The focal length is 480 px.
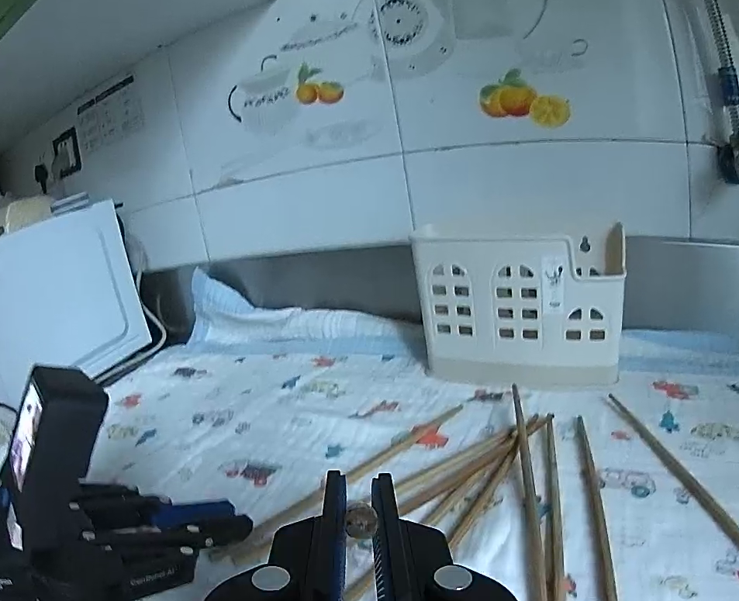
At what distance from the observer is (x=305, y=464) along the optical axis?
1.194ft

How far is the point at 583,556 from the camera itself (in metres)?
0.227

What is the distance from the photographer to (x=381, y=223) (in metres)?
0.595

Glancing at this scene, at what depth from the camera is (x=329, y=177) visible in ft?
1.966

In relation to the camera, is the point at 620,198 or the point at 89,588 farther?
the point at 620,198

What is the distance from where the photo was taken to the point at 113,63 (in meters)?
0.601

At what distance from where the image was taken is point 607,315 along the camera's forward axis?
381mm

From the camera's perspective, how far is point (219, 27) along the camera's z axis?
57.6 cm

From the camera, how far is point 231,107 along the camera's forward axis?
2.013 ft

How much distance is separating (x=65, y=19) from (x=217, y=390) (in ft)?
1.554

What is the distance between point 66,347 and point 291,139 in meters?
0.421

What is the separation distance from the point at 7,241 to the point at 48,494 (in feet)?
1.600

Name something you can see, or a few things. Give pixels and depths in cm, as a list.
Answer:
- white appliance (43, 304): 53.8 cm
- tiled wall (664, 70): 40.4 cm

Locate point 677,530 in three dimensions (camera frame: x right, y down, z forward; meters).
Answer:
(0.193, 0.133, 0.224)

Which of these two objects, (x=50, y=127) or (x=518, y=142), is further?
(x=50, y=127)

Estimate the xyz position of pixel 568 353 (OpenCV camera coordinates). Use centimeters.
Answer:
(18.0, 4.3, 40.2)

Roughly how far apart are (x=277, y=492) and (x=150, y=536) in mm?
136
